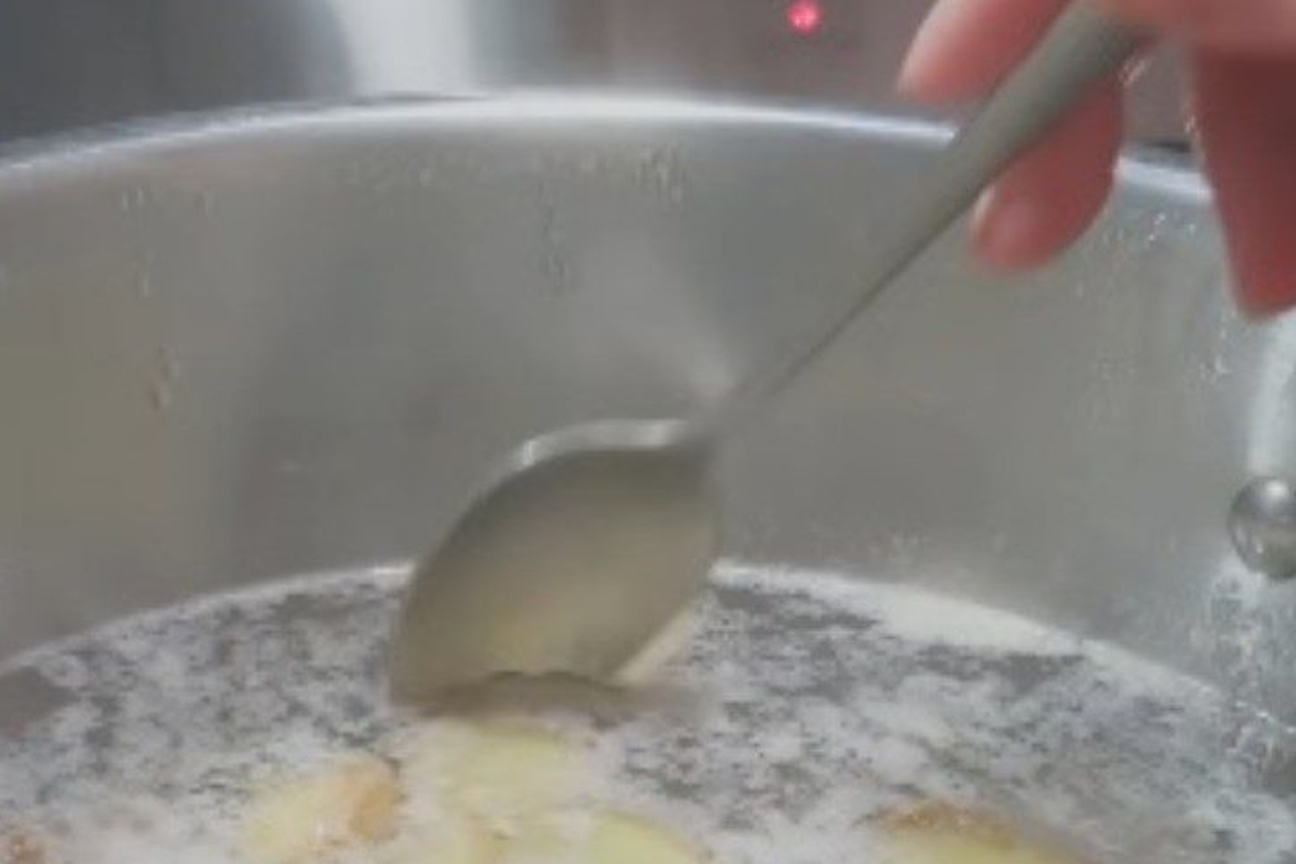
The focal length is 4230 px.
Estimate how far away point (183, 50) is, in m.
0.703
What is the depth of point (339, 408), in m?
0.663
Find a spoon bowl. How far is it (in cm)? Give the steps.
Position in the image: (562, 560)
Edge pixels: (394, 682), (709, 457)
Apparent span = √((709 - 394)² + (682 - 457)²) = 387 px
Physical span ≈ 5.8 cm
Depth = focal length × physical span / apparent span = 4230 × 5.8 / 387 = 63.4 cm
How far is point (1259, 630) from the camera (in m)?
0.653
